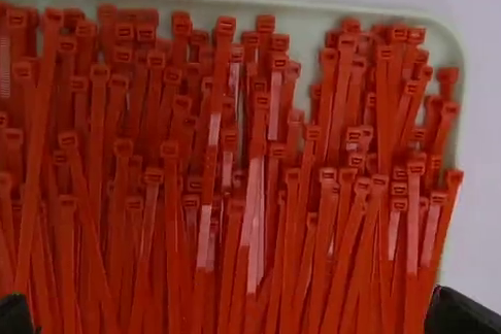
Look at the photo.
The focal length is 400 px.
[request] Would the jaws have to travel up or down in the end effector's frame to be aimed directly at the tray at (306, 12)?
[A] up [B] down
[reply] A
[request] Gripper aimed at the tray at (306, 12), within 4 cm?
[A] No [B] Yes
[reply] A
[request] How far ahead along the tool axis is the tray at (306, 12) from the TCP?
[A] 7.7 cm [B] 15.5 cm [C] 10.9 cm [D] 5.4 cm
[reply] B
